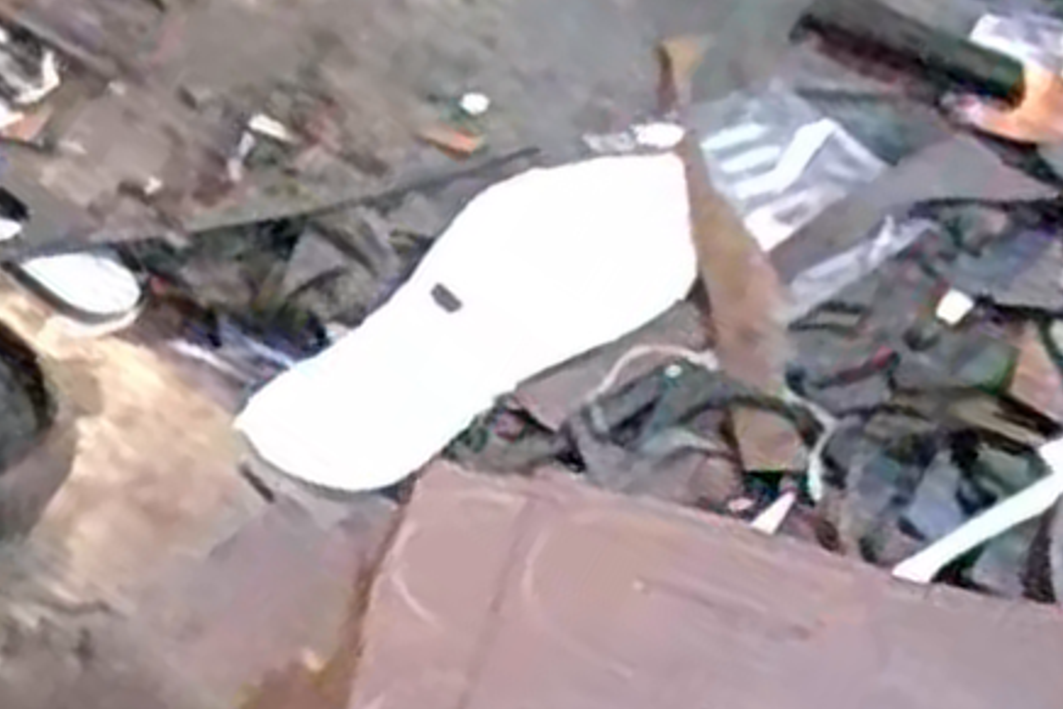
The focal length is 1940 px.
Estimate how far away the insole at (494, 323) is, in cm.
73.9
